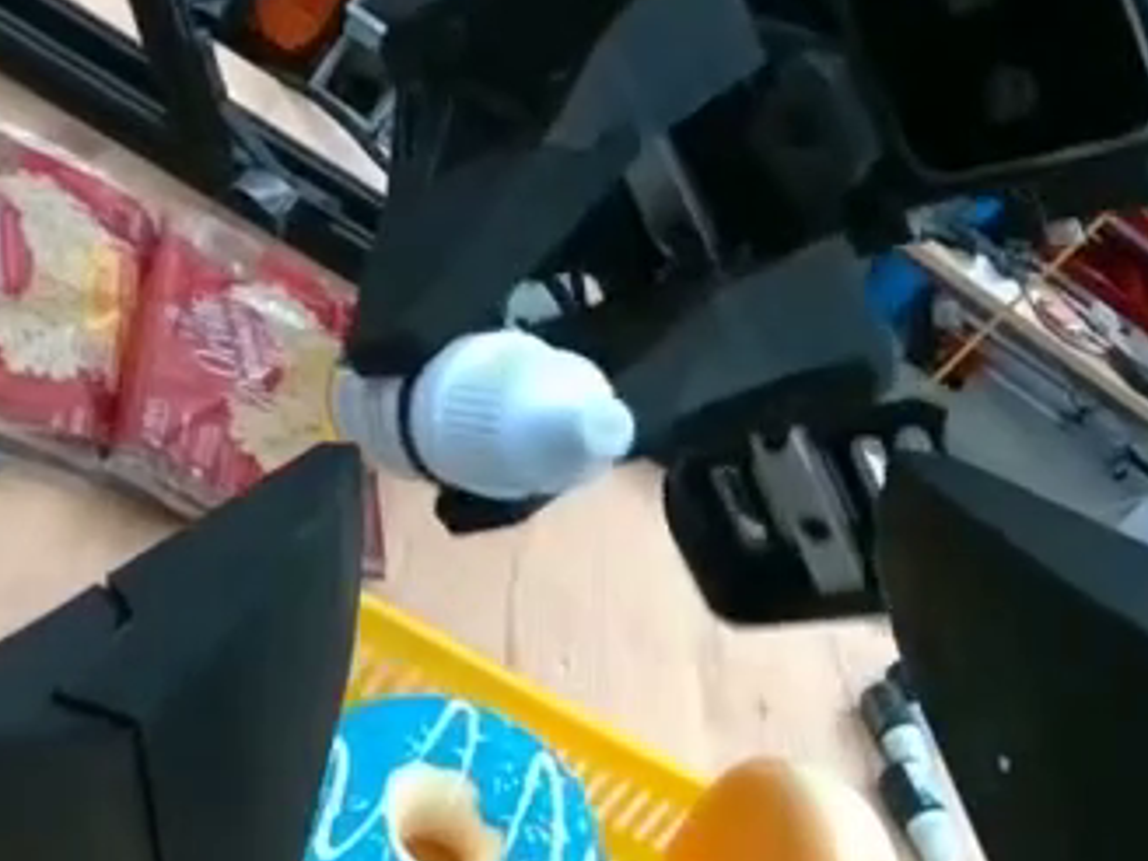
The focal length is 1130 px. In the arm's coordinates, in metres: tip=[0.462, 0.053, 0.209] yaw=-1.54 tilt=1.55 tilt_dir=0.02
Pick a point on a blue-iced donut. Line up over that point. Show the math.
Blue-iced donut: pixel (404, 740)
Going straight down, the gripper lands at: (615, 484)
Gap right in the image ≈ 0.047 m (measured parallel to the ground, though from here the point appears left of the landing spot)
Gap up in the image ≈ 0.119 m (measured parallel to the ground, though from here the point appears below the landing spot)
Image right, in the arm's axes = (cos(yaw), sin(yaw)) = (cos(-1.54), sin(-1.54)) = (0.031, -1.000)
Image up, in the arm's axes = (-sin(yaw), cos(yaw)) = (1.000, 0.031)
Move = gap right × image right + gap up × image up = 0.047 × (0.031, -1.000) + 0.119 × (1.000, 0.031) = (0.120, -0.043) m
Target = tip + move = (0.462, 0.053) + (0.120, -0.043) = (0.582, 0.010) m
Length of the move = √(0.120² + (-0.043)²) = 0.127 m
Lined up before the move (within 0.02 m)? 0.127 ≥ 0.02, so no
